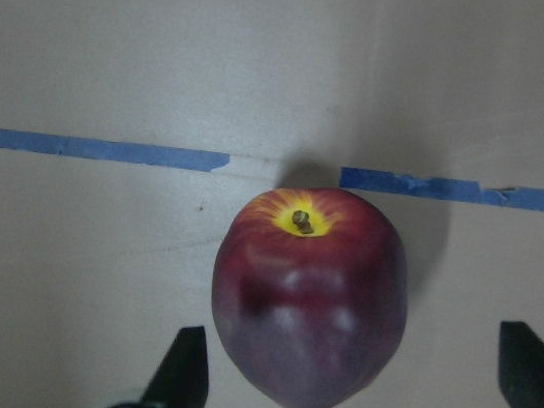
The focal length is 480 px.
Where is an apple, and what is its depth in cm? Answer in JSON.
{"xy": [308, 288], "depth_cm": 15.7}
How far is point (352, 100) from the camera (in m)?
0.203
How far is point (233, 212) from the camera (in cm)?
22.9
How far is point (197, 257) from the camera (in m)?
0.240
